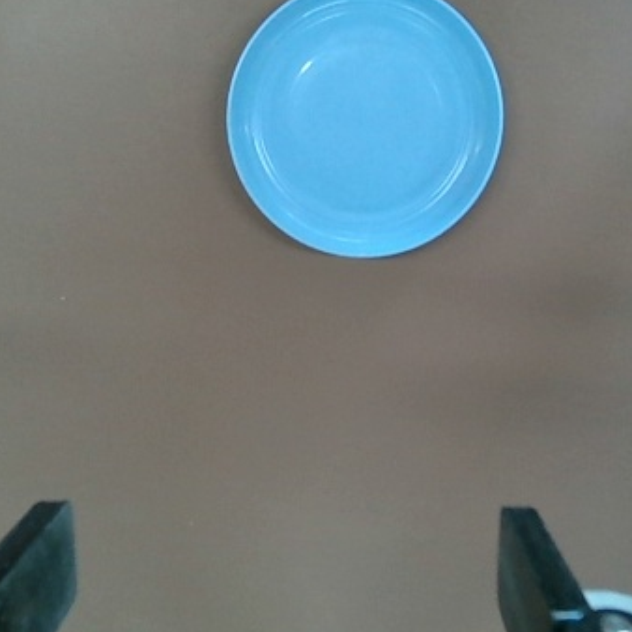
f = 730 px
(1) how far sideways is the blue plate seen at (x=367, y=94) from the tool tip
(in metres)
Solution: Right by 0.034m.
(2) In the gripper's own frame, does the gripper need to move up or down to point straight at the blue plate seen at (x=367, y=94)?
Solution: Up.
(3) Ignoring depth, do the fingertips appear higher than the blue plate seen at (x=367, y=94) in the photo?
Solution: No.
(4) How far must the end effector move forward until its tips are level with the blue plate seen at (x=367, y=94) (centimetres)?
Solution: Roughly 39.1cm.
